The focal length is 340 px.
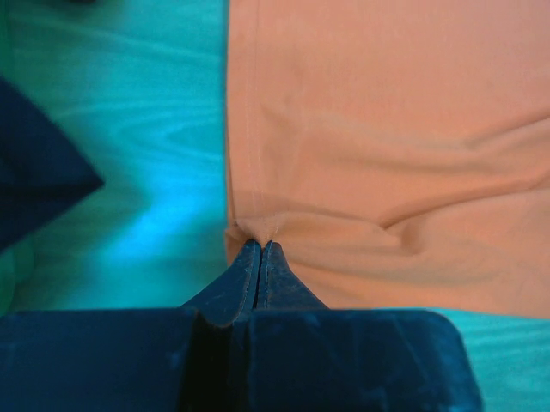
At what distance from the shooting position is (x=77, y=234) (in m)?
0.17

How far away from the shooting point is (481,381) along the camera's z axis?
21.1cm

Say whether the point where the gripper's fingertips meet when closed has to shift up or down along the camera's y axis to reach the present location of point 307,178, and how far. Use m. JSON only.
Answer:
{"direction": "up", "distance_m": 0.035}

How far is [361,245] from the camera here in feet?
0.64

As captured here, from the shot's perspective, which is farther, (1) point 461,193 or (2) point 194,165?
(1) point 461,193

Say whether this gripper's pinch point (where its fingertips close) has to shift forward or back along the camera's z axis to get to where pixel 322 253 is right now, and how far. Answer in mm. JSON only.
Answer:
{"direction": "forward", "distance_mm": 40}

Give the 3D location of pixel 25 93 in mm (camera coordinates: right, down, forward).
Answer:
(-127, -59, 167)

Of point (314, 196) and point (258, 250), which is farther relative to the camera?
point (314, 196)

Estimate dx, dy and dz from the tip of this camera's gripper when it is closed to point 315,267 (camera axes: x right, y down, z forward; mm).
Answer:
(27, 16, 40)

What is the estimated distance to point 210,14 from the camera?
192 millimetres

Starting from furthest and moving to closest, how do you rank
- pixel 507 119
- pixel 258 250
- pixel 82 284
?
pixel 507 119, pixel 82 284, pixel 258 250

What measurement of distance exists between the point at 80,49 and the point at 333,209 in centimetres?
16.2

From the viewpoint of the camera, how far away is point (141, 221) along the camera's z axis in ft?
0.57

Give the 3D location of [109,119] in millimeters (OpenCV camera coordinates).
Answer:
(-88, -48, 175)

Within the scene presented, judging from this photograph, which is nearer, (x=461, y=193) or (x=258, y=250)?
(x=258, y=250)

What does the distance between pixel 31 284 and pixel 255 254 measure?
120 millimetres

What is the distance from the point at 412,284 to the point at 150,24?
0.21 m

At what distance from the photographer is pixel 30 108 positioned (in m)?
0.10

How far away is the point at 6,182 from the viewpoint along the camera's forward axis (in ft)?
0.30

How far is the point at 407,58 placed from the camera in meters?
0.21

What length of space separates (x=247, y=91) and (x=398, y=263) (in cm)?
13.3

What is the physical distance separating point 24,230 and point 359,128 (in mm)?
170

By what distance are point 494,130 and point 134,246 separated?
0.23m

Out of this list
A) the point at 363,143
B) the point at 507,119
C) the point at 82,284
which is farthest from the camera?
the point at 507,119

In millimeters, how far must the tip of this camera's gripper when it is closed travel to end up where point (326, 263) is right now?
54

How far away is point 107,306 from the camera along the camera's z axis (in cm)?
16.9

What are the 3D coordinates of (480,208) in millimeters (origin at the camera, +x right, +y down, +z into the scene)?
(129, -2, 211)
